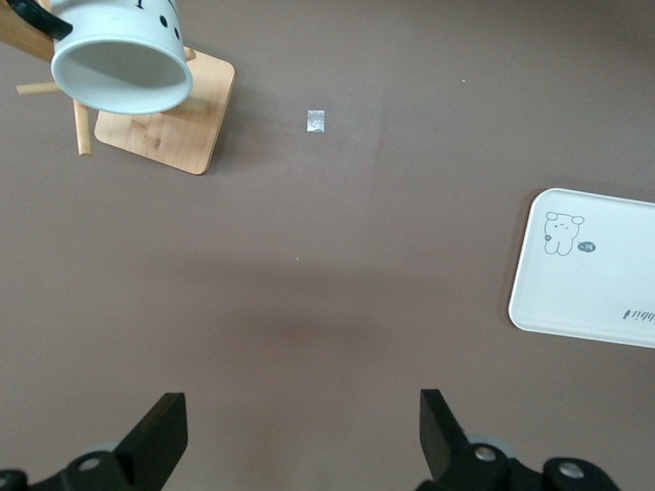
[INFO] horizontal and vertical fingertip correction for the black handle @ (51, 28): Left: 0.170m, then up: 0.197m.
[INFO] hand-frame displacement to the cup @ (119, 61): Left: 0.152m, then up: 0.193m, then forward: 0.153m.
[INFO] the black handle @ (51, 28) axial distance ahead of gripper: 0.108m.
